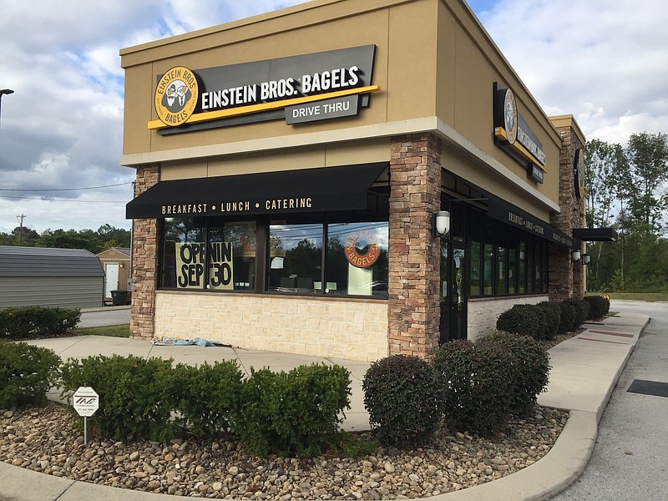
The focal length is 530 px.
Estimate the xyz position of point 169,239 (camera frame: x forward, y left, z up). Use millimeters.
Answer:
(11805, 3659, 251)

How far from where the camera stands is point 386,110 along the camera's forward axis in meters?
9.03

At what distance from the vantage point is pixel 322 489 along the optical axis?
13.4 ft

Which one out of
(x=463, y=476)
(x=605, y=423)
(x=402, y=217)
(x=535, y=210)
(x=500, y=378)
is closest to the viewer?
(x=463, y=476)

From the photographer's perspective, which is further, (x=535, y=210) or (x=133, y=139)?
(x=535, y=210)

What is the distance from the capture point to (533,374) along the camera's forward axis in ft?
18.9

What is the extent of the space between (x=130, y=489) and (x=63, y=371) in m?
1.76

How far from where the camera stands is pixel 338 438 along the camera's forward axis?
4.71m

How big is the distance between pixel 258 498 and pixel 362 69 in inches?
290

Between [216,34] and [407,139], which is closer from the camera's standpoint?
[407,139]

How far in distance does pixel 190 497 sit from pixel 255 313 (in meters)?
6.62

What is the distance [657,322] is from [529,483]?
2215 centimetres

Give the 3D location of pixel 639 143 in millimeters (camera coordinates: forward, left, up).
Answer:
(61188, -35279, 12403)

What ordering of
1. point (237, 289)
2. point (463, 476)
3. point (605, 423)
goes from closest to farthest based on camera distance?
1. point (463, 476)
2. point (605, 423)
3. point (237, 289)

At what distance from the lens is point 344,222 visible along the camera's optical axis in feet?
32.3

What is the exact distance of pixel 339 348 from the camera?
953cm

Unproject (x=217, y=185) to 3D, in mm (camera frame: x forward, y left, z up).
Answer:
(10625, 2338, 1299)

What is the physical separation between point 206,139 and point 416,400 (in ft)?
26.9

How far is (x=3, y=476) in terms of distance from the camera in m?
4.21

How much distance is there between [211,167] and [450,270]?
5.46 metres

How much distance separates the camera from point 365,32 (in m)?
9.34

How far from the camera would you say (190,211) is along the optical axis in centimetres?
1030

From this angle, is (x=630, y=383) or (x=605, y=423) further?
(x=630, y=383)
